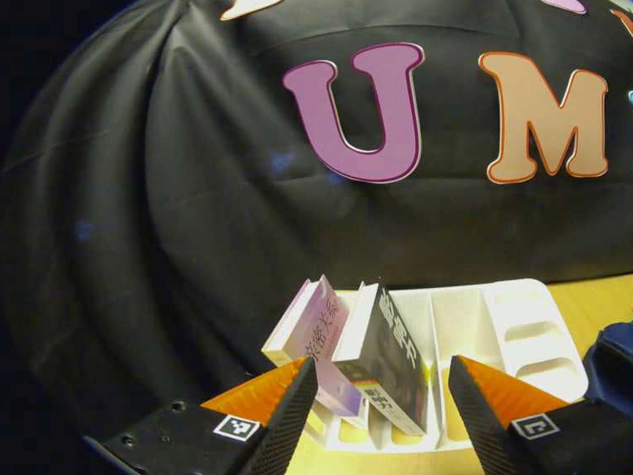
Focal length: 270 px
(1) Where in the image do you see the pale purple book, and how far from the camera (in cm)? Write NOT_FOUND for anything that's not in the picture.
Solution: (x=318, y=336), 29 cm
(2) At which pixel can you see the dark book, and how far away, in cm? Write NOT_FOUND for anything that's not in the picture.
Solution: (x=388, y=352), 26 cm
